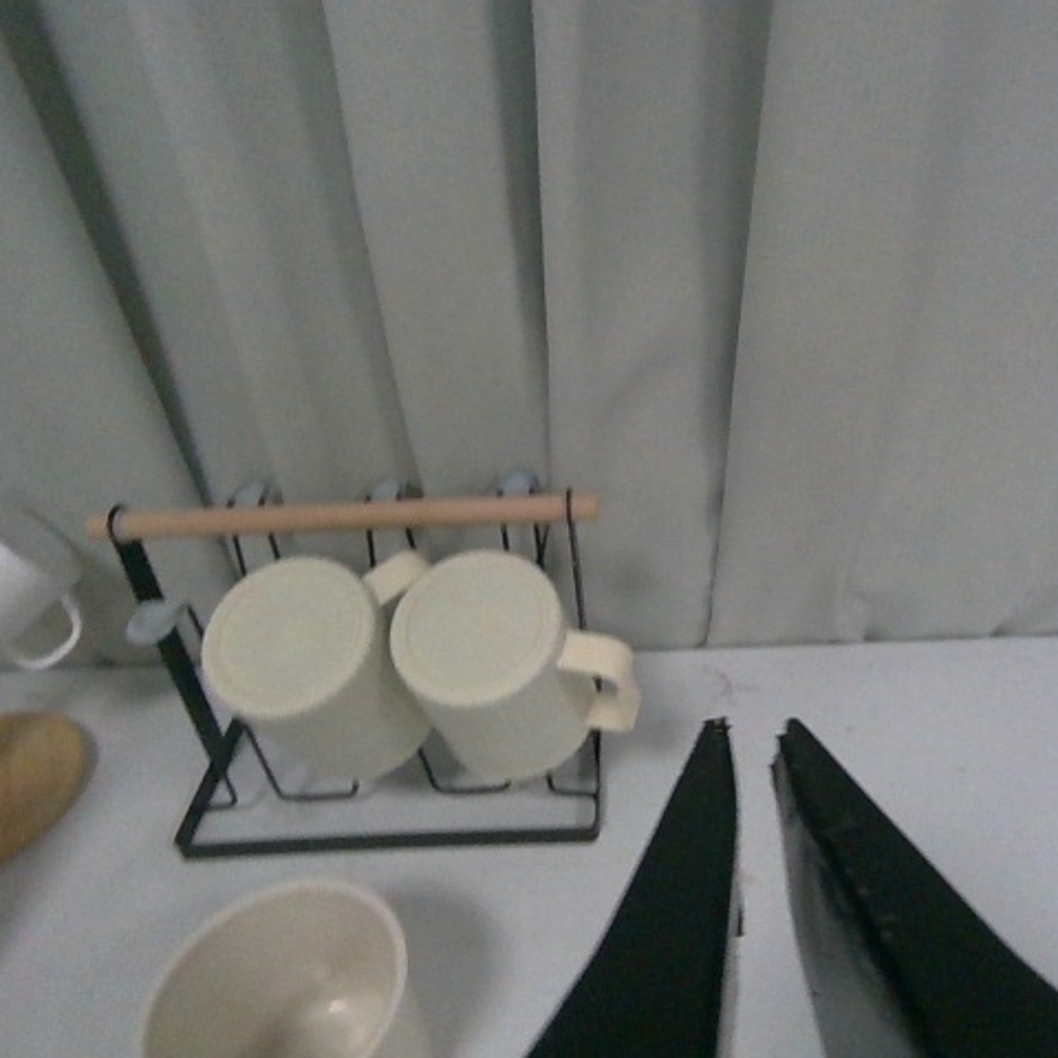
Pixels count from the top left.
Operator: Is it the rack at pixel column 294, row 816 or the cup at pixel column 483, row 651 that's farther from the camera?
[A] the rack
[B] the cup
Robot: A
